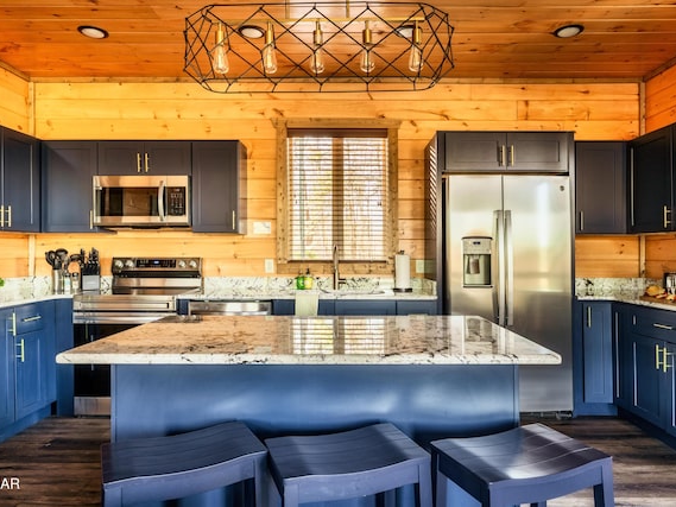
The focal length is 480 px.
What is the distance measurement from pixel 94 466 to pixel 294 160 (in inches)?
105

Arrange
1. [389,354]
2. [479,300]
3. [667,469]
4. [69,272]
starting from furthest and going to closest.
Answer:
[69,272]
[479,300]
[667,469]
[389,354]

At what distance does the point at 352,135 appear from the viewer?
416 centimetres

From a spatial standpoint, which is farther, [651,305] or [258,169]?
[258,169]

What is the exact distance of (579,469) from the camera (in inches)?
48.5

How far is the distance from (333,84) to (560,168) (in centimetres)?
200

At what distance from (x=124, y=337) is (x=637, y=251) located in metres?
4.07

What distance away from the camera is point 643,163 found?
11.8 feet

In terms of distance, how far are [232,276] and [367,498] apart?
279 cm

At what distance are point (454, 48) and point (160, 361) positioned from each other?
313 cm

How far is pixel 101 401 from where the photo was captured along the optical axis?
11.8ft

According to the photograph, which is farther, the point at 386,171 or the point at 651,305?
the point at 386,171

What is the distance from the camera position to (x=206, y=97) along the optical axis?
4.17m

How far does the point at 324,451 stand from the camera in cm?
133

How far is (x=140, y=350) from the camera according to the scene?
4.94 ft

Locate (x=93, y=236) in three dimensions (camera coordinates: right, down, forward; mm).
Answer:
(-2093, -143, 4146)

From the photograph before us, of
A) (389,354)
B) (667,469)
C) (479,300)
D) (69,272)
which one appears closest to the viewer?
(389,354)

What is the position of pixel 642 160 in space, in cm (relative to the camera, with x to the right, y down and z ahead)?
(232, -71, 362)

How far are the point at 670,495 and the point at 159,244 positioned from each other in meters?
3.87

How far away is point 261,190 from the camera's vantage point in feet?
13.7

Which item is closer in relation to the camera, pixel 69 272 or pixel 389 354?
pixel 389 354

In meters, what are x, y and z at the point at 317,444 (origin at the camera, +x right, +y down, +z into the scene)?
(-0.06, 0.55, 1.37)

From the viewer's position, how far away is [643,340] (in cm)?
318
